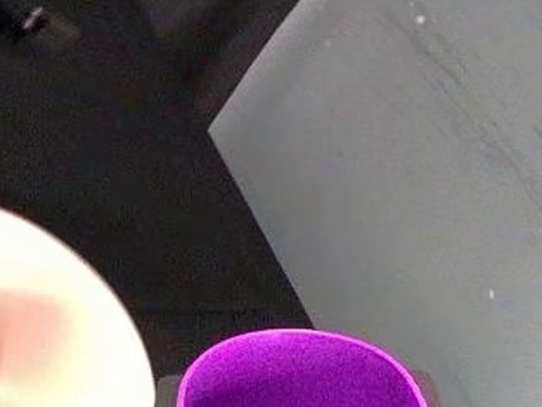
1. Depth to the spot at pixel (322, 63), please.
93.2 cm
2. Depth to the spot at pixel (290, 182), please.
94.0 cm
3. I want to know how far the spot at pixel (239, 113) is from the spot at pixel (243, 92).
3.2 cm
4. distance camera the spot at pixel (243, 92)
102.2 cm
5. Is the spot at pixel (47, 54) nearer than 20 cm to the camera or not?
nope
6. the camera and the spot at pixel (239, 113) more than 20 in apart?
yep
